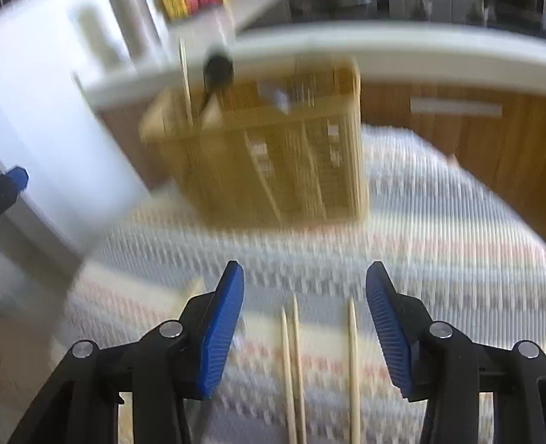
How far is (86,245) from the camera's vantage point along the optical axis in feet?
1.95

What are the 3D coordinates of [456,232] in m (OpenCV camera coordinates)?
(0.178, 0.013, 0.264)

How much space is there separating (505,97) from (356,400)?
421 mm

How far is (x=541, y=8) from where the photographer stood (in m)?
0.32

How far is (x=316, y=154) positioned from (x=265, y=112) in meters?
0.05

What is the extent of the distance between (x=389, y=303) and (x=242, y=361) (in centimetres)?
20.2

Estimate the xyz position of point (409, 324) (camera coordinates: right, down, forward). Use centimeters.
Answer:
(3.8, 3.0, 7.9)

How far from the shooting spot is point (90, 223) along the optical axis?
0.60 metres

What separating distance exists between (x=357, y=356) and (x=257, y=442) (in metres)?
0.11

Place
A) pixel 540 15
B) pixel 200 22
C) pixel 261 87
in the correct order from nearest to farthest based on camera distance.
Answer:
1. pixel 261 87
2. pixel 540 15
3. pixel 200 22

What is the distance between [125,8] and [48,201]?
394 millimetres

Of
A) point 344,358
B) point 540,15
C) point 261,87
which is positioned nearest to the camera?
point 344,358

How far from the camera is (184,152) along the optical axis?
25.2cm

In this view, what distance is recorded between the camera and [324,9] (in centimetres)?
46.7

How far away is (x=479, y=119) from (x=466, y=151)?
0.07 m

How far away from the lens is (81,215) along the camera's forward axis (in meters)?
0.58

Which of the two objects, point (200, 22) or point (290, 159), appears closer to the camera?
point (290, 159)

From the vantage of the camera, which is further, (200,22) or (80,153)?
(200,22)

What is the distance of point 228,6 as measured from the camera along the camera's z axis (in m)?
0.68

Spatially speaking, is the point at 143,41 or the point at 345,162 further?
the point at 143,41

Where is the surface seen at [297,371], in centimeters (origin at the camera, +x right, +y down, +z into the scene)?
(1.7, 12.5, 23.6)

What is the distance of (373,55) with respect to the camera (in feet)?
1.10

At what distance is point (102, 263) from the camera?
1.231 ft
